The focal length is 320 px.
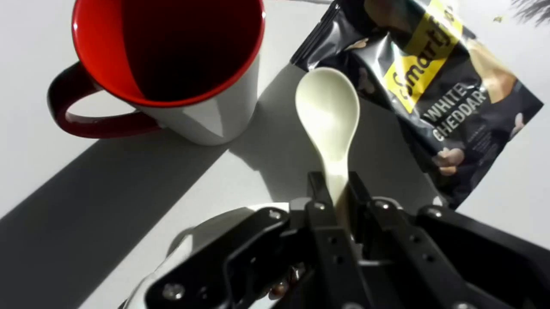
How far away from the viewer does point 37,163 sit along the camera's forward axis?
0.236 m

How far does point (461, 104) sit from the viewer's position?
19.9 cm

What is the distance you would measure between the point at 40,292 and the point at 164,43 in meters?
0.192

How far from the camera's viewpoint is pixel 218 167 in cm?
23.9

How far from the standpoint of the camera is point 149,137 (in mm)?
242

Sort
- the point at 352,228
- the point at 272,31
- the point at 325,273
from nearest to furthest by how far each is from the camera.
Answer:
the point at 325,273
the point at 352,228
the point at 272,31

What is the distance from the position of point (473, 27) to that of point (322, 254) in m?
0.274

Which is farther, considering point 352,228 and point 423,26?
point 423,26

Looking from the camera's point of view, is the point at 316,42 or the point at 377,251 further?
the point at 316,42

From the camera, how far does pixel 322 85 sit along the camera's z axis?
0.593ft

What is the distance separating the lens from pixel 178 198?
23.4 centimetres

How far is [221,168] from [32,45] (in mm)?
183

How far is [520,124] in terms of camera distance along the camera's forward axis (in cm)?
20.8

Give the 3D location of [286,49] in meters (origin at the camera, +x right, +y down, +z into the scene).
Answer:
(0.008, -0.089, 0.261)

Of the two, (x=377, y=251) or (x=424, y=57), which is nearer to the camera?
(x=377, y=251)

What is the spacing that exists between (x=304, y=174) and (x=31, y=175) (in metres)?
0.203

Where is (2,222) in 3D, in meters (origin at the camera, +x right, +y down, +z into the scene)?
(-0.198, 0.047, 0.227)

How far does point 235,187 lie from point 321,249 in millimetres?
150

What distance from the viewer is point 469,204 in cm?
24.2

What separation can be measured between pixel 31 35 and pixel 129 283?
0.697ft

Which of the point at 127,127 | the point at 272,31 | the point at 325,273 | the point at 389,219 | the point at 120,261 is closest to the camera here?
the point at 325,273

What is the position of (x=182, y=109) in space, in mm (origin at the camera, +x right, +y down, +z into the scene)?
(-40, -20, 132)

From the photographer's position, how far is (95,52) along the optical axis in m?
0.146
